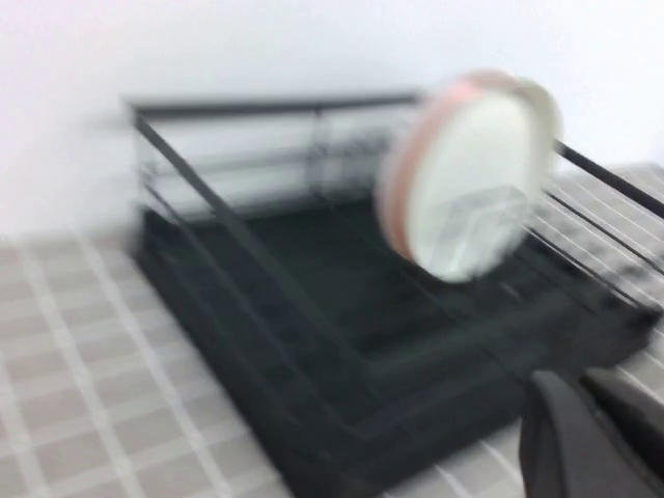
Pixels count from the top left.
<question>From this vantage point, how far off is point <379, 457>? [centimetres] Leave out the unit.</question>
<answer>39.1</answer>
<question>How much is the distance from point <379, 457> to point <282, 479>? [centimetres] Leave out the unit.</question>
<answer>6.2</answer>
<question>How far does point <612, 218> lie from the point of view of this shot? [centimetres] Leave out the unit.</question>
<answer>79.6</answer>
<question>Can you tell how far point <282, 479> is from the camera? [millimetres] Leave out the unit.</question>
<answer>391</answer>
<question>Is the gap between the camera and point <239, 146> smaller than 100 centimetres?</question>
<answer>Yes</answer>
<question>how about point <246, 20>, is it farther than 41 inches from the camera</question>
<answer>No</answer>
